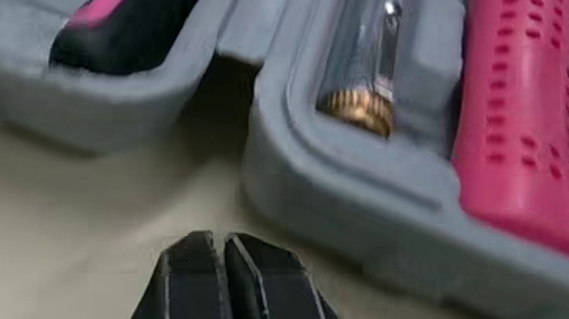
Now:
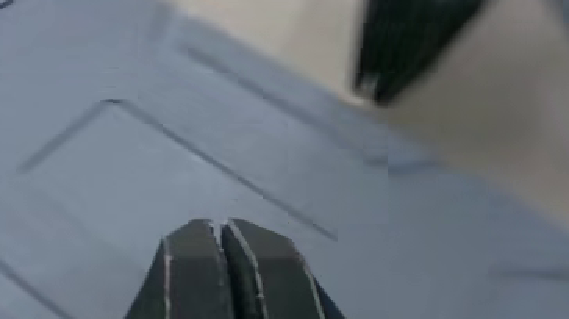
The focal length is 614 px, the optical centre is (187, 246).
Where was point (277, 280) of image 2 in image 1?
on the gripper
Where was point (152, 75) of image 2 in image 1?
out of view
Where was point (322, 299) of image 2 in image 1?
on the gripper
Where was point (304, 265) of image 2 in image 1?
on the gripper
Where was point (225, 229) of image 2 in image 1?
on the gripper
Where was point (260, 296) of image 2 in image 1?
on the gripper
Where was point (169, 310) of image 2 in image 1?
on the gripper
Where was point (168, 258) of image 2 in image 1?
on the gripper
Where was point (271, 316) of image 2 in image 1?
on the gripper
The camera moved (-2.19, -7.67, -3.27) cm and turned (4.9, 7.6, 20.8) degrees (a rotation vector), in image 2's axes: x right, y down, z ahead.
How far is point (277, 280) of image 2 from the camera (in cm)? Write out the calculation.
In image 1: it moves with the camera, so can't triangulate
Depth ≈ 7.0 cm
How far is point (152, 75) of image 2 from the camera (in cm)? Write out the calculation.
In image 1: out of view, so can't triangulate
Depth ≈ 15.4 cm
